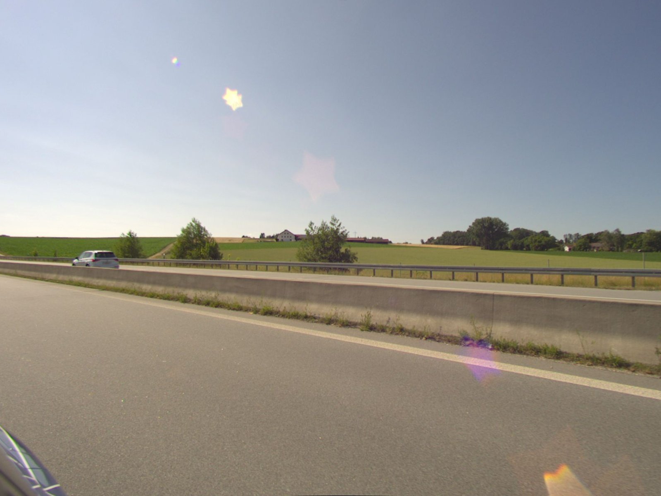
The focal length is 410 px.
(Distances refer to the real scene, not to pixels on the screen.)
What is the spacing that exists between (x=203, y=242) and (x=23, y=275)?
2173 cm

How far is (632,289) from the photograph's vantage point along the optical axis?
53.2 ft

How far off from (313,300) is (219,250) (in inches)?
1607

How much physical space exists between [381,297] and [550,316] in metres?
2.98

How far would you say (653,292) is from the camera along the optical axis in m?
15.3

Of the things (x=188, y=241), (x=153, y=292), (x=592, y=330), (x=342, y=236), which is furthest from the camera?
(x=188, y=241)

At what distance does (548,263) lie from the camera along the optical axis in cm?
2096

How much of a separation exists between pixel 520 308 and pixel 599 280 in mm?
16407

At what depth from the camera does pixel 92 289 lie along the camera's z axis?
17.0 meters

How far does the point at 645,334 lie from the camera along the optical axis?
498 centimetres

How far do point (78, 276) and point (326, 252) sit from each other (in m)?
18.3

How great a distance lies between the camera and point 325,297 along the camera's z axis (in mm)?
8769

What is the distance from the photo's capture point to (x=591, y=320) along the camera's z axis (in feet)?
17.7

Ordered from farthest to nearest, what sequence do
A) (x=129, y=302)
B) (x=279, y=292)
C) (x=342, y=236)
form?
(x=342, y=236), (x=129, y=302), (x=279, y=292)

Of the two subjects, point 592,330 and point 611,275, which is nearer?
point 592,330

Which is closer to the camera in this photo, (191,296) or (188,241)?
(191,296)

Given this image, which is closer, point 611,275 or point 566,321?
point 566,321

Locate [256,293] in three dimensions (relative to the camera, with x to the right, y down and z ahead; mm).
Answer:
(-1830, 1097, 10358)

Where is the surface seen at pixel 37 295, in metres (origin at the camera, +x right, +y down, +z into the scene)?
(-10.31, 1.61, 14.91)

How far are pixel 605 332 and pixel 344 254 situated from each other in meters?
27.9

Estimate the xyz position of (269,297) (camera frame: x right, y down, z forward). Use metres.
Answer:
(-1.48, 1.17, 10.03)

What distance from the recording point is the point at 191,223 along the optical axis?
4957cm

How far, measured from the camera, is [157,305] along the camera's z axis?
11.8 meters
